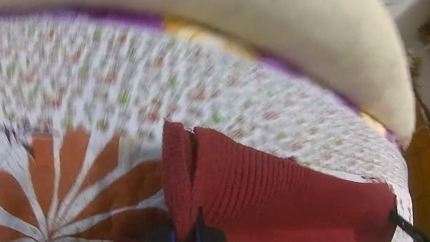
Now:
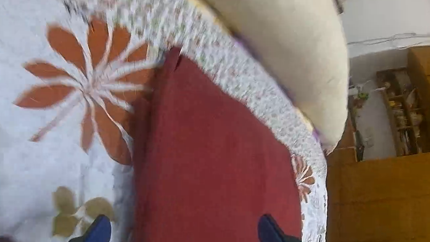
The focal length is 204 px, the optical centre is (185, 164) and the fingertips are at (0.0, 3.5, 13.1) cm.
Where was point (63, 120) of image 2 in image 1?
out of view
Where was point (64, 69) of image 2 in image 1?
[15, 228]
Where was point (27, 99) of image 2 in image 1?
out of view
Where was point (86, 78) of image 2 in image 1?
[40, 230]
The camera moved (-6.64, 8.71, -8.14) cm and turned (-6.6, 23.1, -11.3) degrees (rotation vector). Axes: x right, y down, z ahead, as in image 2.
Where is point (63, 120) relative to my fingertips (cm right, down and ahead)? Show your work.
Match in image 1: out of view, so can't triangulate
Estimated depth ≈ 13.4 cm
Right of the camera ≈ -9.4 cm
Down from the camera ≈ -3.4 cm
From the fingertips = (right, down, depth) − fingertips = (-9.4, -3.4, 13.4) − (0.0, 3.5, 13.1) = (-9.4, -6.9, 0.3) cm
Would the fingertips close on that exact spot? no
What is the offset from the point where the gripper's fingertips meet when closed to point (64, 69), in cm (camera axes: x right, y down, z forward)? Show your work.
Match in image 1: (15, 228)
Lens distortion: too large to triangulate
Estimated depth ≈ 13.4 cm
Right of the camera ≈ -10.1 cm
Down from the camera ≈ -7.9 cm
From the fingertips = (right, down, depth) − fingertips = (-10.1, -7.9, 13.4) − (0.0, 3.5, 13.1) = (-10.1, -11.4, 0.3) cm
Would the fingertips close on that exact spot? no
